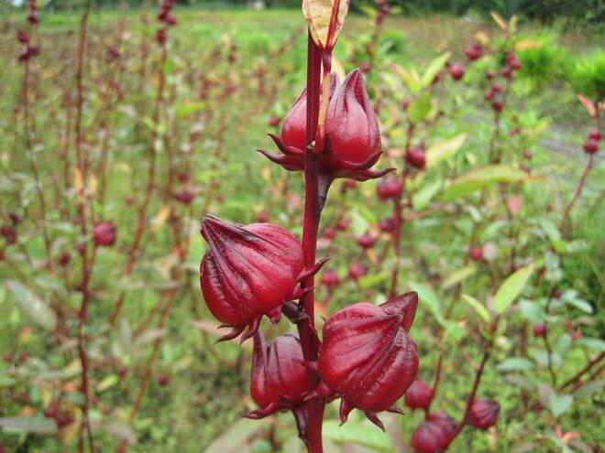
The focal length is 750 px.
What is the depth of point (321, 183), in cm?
26.7
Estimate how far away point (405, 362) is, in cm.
26.6
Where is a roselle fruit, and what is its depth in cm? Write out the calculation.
Location: (369, 355)
Opposite edges: (343, 422), (388, 300)
Span in pixels = √((388 − 343)² + (422 − 300)²) = 130 px
Physical span ≈ 4.6 cm
Depth = focal length × physical span ÷ span in pixels = 750 × 4.6 ÷ 130 = 26.5 cm
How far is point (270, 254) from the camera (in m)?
0.263
